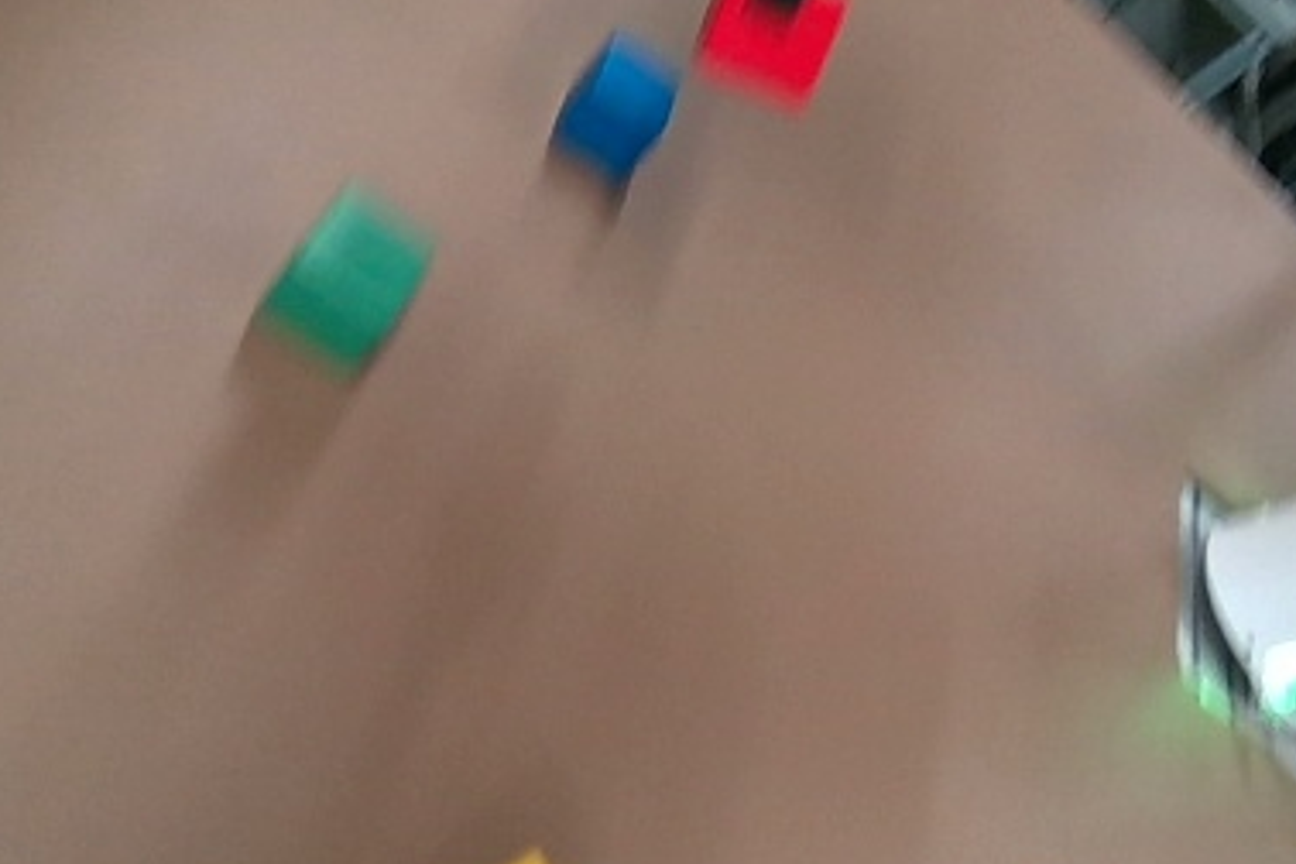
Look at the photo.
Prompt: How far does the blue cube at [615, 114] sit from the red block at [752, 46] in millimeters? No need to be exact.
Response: 168

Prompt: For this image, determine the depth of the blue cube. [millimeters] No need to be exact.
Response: 747

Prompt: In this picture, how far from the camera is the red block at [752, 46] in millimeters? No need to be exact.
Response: 595

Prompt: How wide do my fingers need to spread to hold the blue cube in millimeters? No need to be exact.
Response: 53

